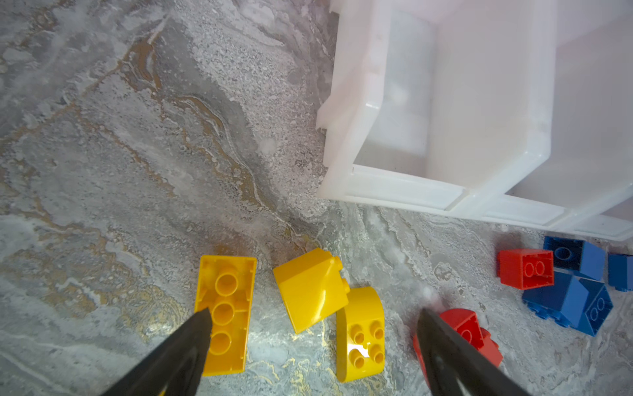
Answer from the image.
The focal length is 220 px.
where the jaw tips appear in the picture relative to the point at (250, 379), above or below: above
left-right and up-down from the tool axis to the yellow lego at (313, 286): right: 0.001 m; down: 0.025 m
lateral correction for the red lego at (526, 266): right
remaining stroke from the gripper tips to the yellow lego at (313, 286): 0.041 m
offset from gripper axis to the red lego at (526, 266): right: 0.208 m; down: 0.067 m
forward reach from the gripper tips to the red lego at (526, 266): 0.099 m
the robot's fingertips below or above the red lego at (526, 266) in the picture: below
